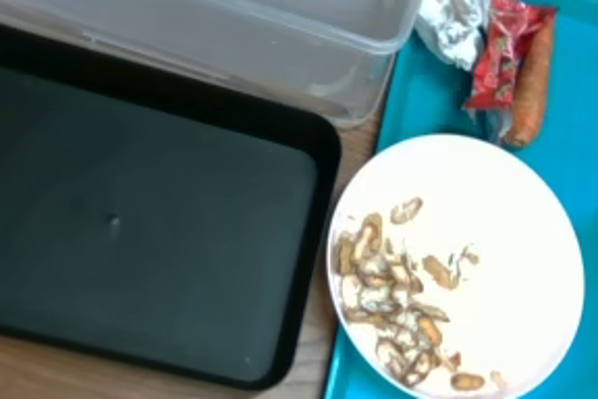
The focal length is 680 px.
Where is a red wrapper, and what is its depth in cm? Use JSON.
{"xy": [518, 19], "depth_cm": 50.2}
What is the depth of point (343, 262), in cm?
43.9
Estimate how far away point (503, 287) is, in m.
0.467
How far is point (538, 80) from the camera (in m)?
0.504
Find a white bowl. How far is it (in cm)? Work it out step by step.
Pixel: (495, 210)
Edge pixels: (357, 174), (552, 369)
Apparent size = √((552 - 357)² + (369 - 174)²) = 276 px
True size ≈ 18.5 cm
Depth = focal length · true size / apparent size = 680 · 18.5 / 276 = 45.6 cm
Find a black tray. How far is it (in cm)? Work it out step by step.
Pixel: (88, 200)
Edge pixels: (49, 342), (117, 59)
Apparent size = √((117 - 49)² + (342 - 59)²) = 291 px
True size ≈ 19.0 cm
Depth = focal length · true size / apparent size = 680 · 19.0 / 291 = 44.4 cm
